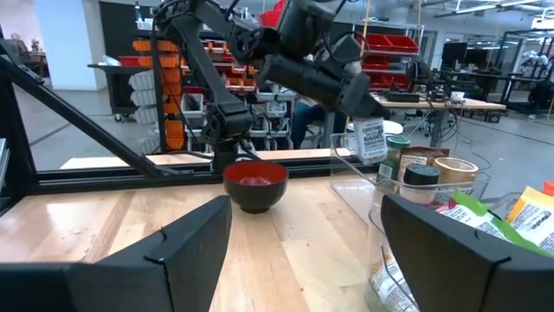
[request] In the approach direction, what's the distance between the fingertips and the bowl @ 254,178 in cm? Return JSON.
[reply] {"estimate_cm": 38.4}
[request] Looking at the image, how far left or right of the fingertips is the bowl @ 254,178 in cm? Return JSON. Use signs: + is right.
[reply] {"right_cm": -5.6}
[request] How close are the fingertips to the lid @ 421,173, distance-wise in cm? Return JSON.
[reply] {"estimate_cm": 33.2}
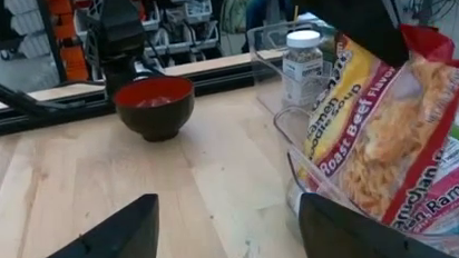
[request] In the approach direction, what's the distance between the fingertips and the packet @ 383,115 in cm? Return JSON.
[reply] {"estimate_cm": 12.3}
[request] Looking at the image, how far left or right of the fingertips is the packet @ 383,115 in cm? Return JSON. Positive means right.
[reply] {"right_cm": 10.9}
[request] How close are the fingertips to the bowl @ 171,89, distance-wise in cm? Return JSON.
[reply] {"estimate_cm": 44.2}
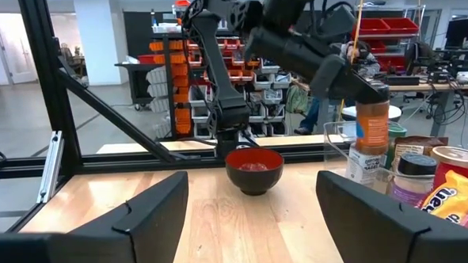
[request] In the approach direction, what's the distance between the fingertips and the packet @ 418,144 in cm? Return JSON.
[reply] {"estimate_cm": 29.7}
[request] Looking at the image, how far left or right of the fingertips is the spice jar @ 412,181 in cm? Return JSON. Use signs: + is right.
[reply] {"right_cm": 25.3}
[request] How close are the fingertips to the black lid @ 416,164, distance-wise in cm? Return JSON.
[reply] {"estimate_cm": 35.5}
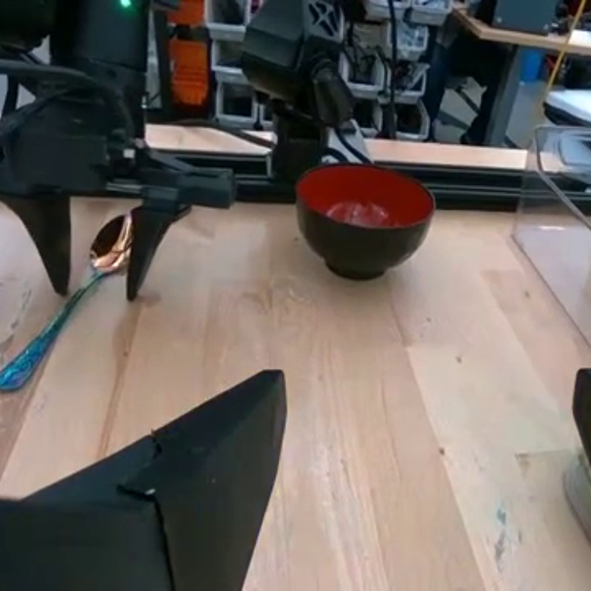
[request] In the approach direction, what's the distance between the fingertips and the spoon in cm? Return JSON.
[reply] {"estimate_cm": 30.9}
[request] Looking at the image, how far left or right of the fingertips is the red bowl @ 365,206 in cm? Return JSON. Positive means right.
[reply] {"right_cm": -2.2}
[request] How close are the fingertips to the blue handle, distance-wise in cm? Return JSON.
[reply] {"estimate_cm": 30.7}
